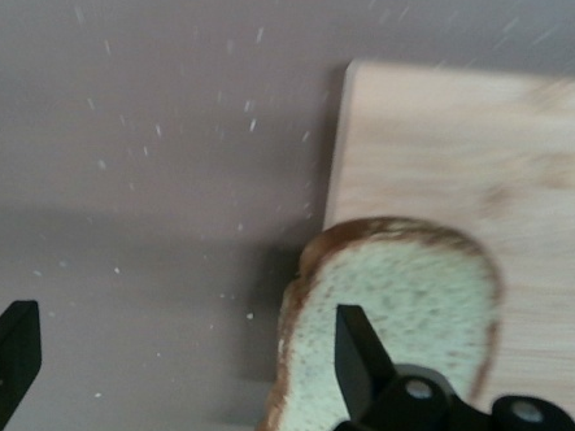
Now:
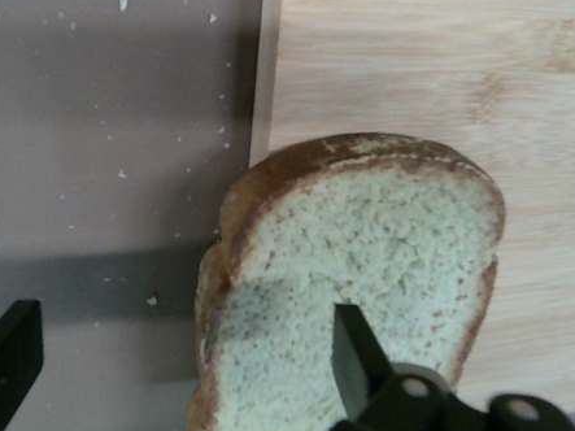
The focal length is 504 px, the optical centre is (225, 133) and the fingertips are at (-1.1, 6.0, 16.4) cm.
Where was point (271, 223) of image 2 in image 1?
[331, 268]
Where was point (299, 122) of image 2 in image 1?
[356, 206]
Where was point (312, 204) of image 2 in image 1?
[358, 259]
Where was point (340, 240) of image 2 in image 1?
[377, 286]
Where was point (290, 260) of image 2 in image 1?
[342, 294]
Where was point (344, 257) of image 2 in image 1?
[380, 299]
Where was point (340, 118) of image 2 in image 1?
[384, 206]
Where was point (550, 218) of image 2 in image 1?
[556, 298]
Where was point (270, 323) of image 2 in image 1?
[327, 337]
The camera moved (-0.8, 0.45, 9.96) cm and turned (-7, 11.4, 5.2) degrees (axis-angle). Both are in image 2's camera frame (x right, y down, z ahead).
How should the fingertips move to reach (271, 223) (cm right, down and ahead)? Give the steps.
Same point in image 1: (331, 268)
Lens distortion: small
With the camera's turn undone = (331, 268) rotated by (7, -11.4, -5.2) degrees = (236, 196)
Disparity in x = 236 - 271 = -35 px
Pixels from centre = 236 - 225 = 11 px
Depth = (focal length · move right - pixels from centre · move ahead) / disparity = (504 · (-0.8) - 11 · 9.96) / (-35) = (-403.2 - 109.56) / (-35) = -512.76 / (-35) = 14.7 cm
Right of the camera = (x - centre x) · depth / focal length = (271 - 225) · 14.7 / 504 = 1.3 cm
Down from the camera = (y - centre y) · depth / focal length = (223 - 133) · 14.7 / 504 = 2.6 cm
From the fingertips = (right, down, depth) - fingertips = (1.3, 2.6, 14.7) - (-1.1, 6.0, 16.4) = (2.4, -3.4, -1.7) cm
Between the fingers? no
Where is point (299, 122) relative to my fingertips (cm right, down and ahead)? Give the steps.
Same point in image 1: (356, 206)
Lens distortion: small
With the camera's turn undone = (356, 206) rotated by (7, -11.4, -5.2) degrees = (255, 135)
Disparity in x = 255 - 299 = -44 px
Pixels from centre = 255 - 225 = 30 px
Depth = (focal length · move right - pixels from centre · move ahead) / disparity = (504 · (-0.8) - 30 · 9.96) / (-44) = (-403.2 - 298.8) / (-44) = -702 / (-44) = 16.0 cm
Right of the camera = (x - centre x) · depth / focal length = (299 - 225) · 16.0 / 504 = 2.3 cm
Down from the camera = (y - centre y) · depth / focal length = (122 - 133) · 16.0 / 504 = -0.3 cm
From the fingertips = (right, down, depth) - fingertips = (2.3, -0.3, 16.0) - (-1.1, 6.0, 16.4) = (3.4, -6.3, -0.4) cm
Between the fingers? no
